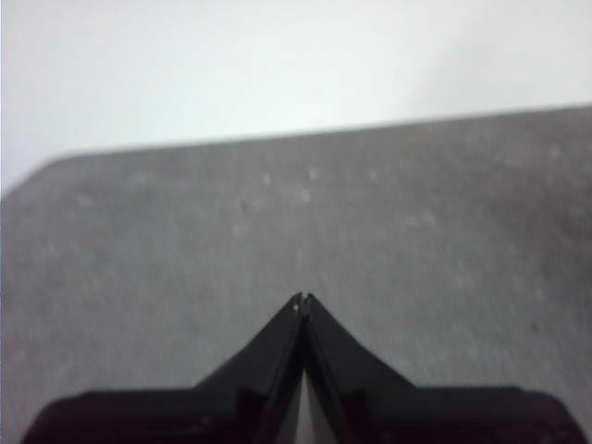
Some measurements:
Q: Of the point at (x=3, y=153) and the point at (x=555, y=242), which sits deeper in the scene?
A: the point at (x=3, y=153)
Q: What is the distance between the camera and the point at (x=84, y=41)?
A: about 63.0 cm
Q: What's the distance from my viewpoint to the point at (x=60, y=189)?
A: about 58.6 cm
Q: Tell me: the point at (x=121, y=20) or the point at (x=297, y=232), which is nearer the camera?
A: the point at (x=297, y=232)
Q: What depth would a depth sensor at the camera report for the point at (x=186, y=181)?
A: about 58.4 cm
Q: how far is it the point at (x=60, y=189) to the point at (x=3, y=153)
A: about 19.9 cm
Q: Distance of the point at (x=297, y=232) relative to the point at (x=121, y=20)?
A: about 44.4 cm
